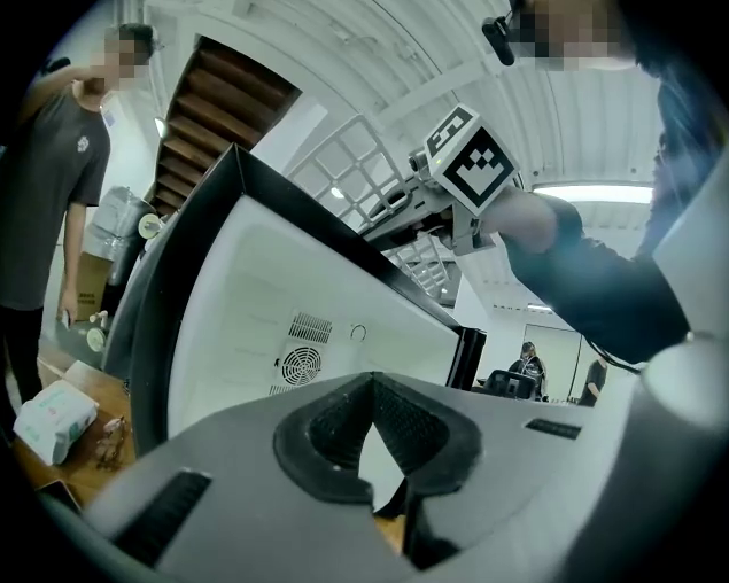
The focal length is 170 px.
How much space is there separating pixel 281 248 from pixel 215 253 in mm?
39

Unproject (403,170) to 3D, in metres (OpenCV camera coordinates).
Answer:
(0.367, -1.155, 1.418)

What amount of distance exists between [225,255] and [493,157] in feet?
0.674

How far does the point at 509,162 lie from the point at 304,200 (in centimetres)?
17.2

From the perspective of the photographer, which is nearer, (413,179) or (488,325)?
(413,179)

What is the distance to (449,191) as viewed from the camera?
129 millimetres

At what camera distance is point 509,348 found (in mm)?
3938

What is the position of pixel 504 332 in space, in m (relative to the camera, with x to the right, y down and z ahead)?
(4.094, 1.216, 4.164)

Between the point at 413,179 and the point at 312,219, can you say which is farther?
the point at 413,179

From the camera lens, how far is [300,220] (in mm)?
93

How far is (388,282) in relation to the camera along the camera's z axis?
0.503 ft

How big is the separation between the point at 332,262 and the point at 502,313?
6005 millimetres

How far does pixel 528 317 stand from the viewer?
3.873 meters

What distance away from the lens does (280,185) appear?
8.1 centimetres

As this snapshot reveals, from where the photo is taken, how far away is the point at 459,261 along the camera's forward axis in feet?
8.766

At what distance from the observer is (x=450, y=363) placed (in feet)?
1.048

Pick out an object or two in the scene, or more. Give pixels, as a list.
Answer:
- shelf [343,158]
